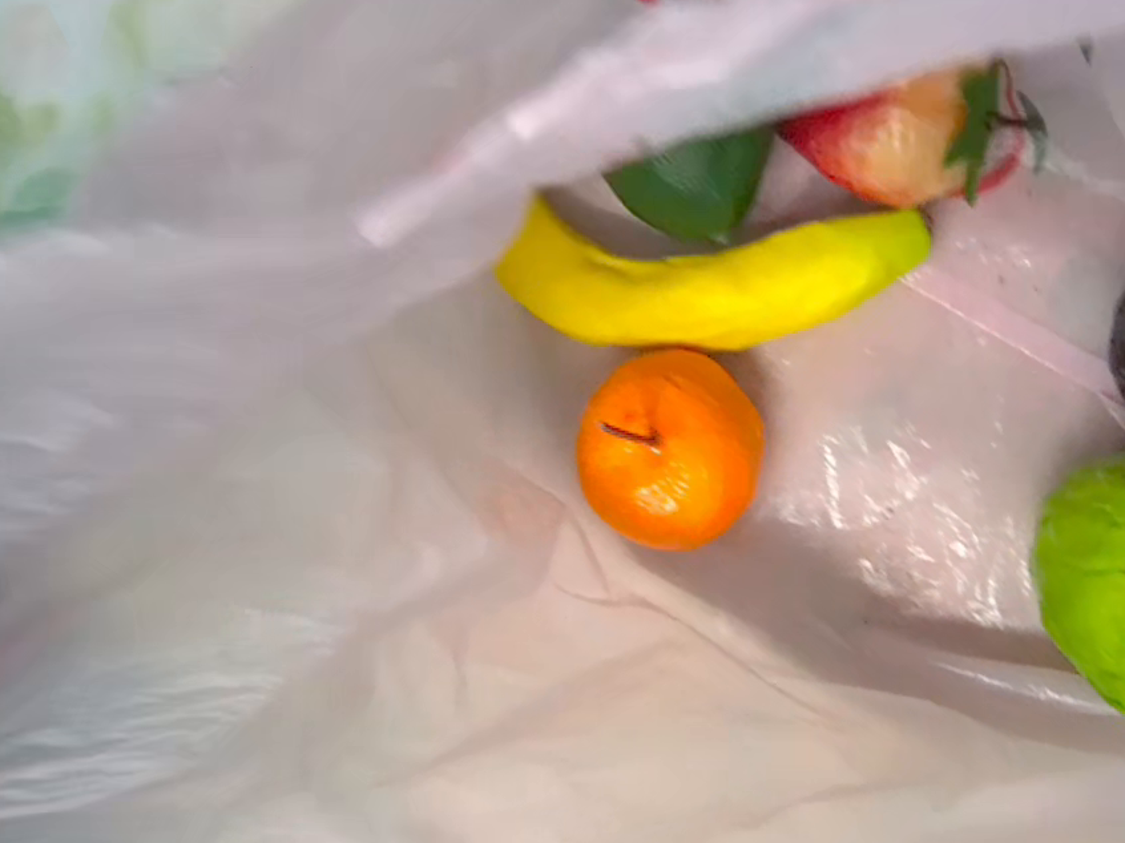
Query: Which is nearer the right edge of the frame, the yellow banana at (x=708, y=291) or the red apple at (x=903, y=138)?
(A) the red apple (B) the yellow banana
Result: A
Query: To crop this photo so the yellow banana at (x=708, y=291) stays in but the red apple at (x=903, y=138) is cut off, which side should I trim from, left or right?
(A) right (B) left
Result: A
